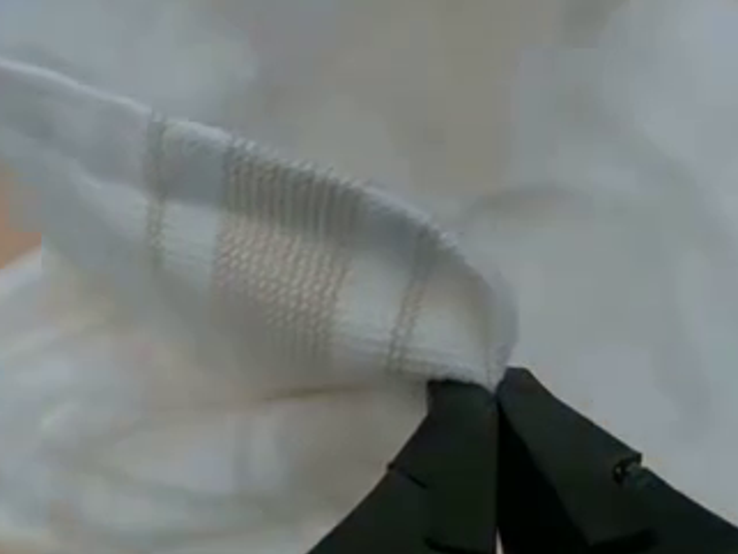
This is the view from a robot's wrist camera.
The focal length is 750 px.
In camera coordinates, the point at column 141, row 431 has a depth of 12.0in.
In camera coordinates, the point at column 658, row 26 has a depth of 16.5in.
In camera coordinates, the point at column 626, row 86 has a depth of 15.8in.
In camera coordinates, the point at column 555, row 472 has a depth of 2.8in.
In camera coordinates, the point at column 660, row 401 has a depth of 14.0in.
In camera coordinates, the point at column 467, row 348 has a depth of 4.2in.
